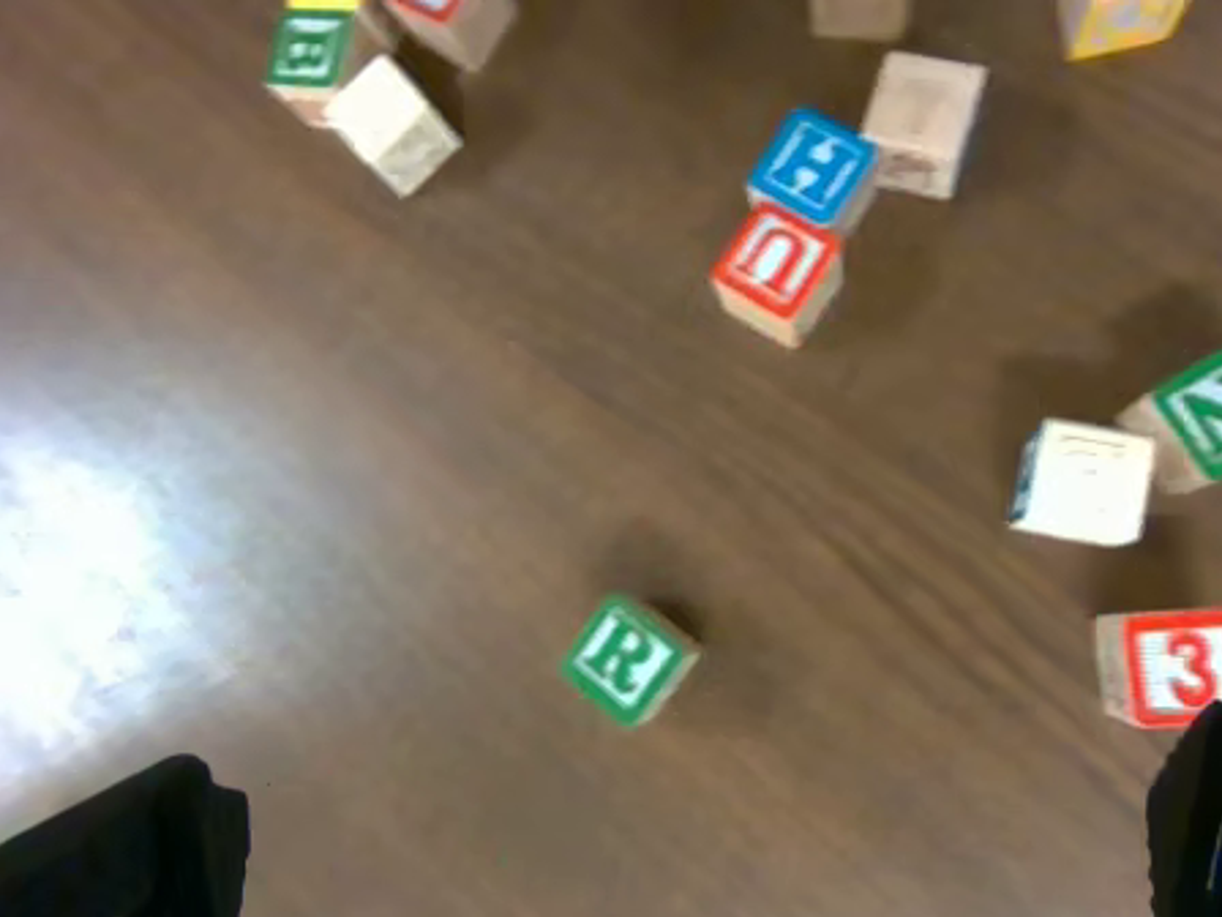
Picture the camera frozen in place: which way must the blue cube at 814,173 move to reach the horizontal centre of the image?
Left.

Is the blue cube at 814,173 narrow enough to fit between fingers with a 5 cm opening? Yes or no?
Yes.

